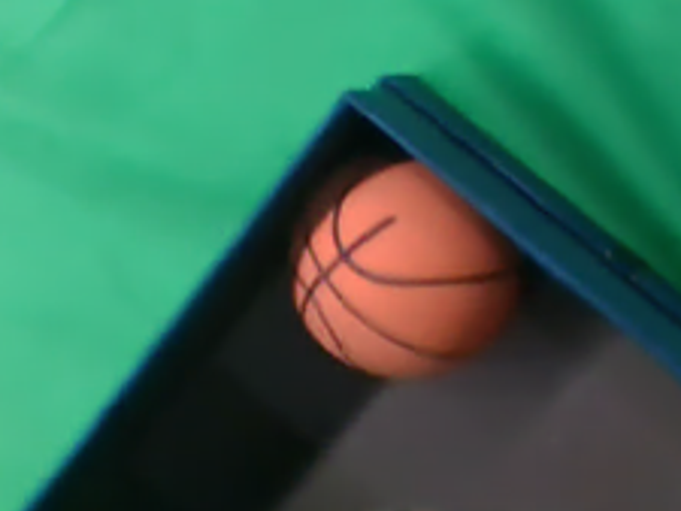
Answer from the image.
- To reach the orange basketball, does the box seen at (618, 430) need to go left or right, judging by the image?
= left
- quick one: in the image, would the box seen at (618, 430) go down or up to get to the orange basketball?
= up
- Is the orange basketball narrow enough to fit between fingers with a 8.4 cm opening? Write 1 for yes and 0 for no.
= 1
